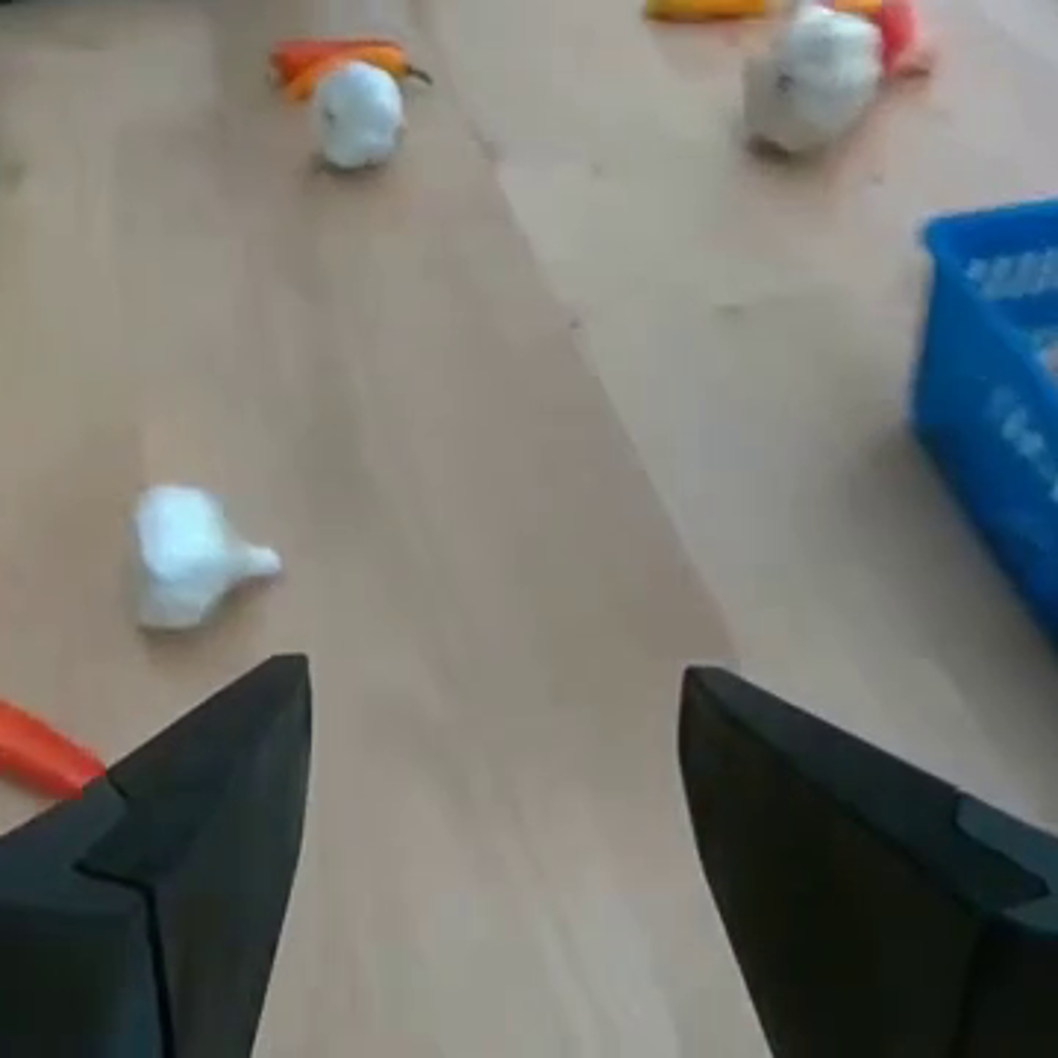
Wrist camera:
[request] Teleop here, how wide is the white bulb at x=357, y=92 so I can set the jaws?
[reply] 3.1 centimeters.
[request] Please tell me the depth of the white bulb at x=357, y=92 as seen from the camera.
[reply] 34.4 centimeters.
